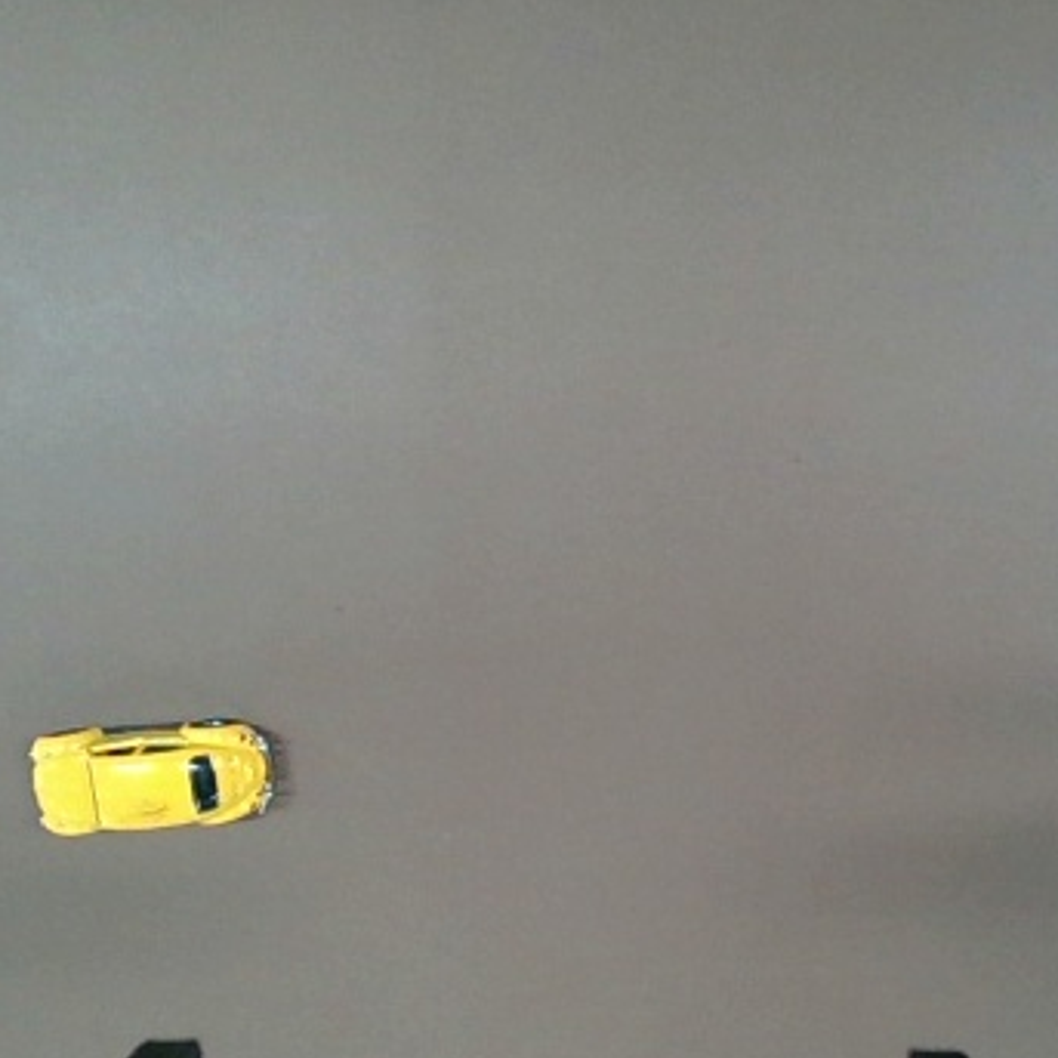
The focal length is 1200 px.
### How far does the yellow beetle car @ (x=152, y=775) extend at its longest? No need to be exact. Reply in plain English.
It measures roughly 10 cm.

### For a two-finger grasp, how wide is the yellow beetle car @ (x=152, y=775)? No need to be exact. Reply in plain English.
Around 5 cm across.

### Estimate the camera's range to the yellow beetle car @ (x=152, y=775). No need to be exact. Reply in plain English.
Close to 52 cm.

